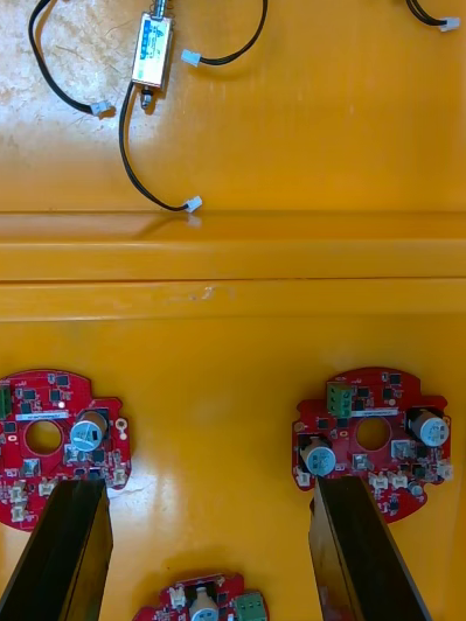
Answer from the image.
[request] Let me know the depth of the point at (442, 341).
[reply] 26.2 cm
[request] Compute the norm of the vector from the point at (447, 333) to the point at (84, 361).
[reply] 20.0 cm
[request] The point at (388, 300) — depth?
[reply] 18.2 cm
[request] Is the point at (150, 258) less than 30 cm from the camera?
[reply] Yes
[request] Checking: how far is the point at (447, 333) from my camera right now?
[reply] 26.1 cm
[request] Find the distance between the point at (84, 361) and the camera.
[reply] 24.5 cm
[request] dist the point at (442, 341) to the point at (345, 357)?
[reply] 5.6 cm
